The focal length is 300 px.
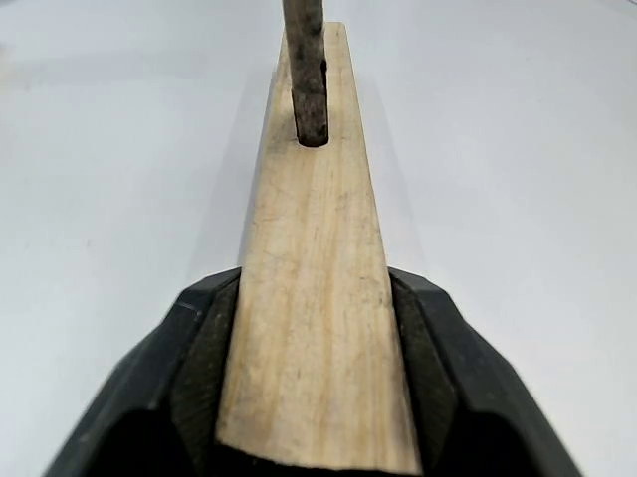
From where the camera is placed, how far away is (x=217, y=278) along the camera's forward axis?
0.270 ft

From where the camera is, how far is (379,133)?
0.16 meters

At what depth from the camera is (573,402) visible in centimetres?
8.6

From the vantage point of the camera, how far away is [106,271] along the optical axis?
10.5 cm

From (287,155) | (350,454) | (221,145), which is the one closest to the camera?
(350,454)

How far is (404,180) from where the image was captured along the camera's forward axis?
136 millimetres

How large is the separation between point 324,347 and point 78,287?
0.288 feet

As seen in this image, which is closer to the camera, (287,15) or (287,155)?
(287,15)

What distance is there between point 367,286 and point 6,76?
0.838 ft

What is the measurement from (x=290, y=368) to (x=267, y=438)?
14 millimetres

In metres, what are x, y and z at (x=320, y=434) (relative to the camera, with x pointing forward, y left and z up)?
(0.062, -0.001, -0.037)

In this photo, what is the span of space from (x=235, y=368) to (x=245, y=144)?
111 mm

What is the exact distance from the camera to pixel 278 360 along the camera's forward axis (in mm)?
71

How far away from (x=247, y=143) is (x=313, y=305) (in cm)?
10.0

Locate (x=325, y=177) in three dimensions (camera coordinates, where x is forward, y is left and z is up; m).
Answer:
(0.108, -0.003, 0.028)

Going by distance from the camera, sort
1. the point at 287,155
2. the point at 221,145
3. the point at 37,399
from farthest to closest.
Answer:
the point at 221,145 → the point at 287,155 → the point at 37,399

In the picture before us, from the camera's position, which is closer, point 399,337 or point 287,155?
point 399,337

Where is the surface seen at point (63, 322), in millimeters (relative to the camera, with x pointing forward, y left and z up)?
(95, 80, -21)

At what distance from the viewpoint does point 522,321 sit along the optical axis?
99 millimetres

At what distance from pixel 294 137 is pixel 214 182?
0.04 metres

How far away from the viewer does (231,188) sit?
126 millimetres

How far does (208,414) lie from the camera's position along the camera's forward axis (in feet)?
0.21
